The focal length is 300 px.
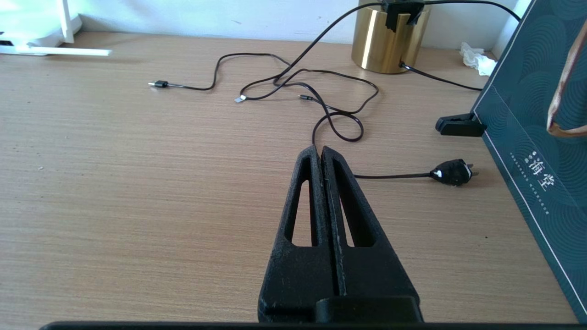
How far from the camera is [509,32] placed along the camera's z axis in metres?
0.551

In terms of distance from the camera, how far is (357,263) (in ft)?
0.241

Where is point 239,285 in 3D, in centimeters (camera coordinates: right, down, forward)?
(-5.0, 11.1, 26.7)

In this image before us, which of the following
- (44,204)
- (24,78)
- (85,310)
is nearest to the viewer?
(85,310)

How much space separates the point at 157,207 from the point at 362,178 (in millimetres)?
239

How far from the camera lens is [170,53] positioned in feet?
1.846

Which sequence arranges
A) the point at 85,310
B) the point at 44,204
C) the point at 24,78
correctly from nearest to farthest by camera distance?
1. the point at 85,310
2. the point at 44,204
3. the point at 24,78

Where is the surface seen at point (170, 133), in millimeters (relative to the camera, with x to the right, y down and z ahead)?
(-171, -41, 410)

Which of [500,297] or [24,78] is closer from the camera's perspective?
[500,297]

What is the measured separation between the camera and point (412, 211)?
0.333 meters

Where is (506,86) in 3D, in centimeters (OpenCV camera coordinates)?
(27.3, -9.8, 38.0)

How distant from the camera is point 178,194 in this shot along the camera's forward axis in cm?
33.8

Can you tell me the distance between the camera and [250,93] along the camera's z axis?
0.479 m

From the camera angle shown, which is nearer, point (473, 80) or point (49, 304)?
point (49, 304)

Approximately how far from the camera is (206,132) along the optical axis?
413 millimetres

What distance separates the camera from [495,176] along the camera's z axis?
1.228ft

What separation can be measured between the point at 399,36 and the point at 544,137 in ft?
0.854

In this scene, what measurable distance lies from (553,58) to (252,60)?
434 millimetres

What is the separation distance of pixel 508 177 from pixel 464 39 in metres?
0.353

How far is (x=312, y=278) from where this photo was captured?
7.0 cm

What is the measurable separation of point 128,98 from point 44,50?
8.21 inches

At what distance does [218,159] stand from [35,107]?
311mm
